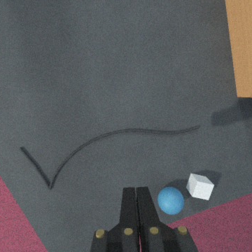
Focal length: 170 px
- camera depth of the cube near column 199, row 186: 10.6 inches
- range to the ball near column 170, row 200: 10.3 inches
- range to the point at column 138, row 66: 10.2 inches
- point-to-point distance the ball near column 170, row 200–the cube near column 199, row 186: 2.1 inches
